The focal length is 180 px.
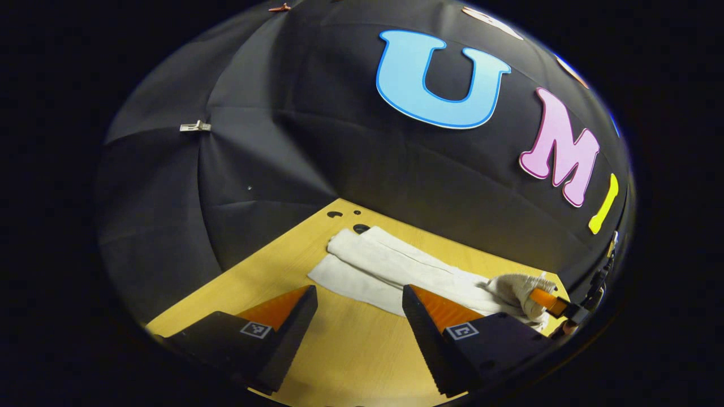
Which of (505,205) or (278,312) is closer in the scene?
(278,312)

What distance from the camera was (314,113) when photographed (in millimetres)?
424

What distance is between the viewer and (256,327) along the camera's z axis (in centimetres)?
6.1

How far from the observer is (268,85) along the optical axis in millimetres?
377

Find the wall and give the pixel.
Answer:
[350,152]

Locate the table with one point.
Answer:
(350, 345)

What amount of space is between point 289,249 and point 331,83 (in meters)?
0.463

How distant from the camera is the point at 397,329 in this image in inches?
8.38

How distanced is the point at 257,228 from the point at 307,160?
34.8 centimetres

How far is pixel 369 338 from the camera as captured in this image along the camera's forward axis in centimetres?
19.0

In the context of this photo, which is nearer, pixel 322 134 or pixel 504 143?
pixel 504 143

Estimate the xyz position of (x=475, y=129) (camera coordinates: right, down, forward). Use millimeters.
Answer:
(259, -200, 316)

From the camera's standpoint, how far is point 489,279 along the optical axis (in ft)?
1.151

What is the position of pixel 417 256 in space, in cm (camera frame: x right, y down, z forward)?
(13.4, 13.6, 41.0)

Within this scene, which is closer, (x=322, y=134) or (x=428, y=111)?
(x=428, y=111)

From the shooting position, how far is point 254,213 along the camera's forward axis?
57.2 centimetres

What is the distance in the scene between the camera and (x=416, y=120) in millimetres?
355

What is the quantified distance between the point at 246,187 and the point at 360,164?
0.390 metres

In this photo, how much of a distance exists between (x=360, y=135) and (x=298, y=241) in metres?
0.326
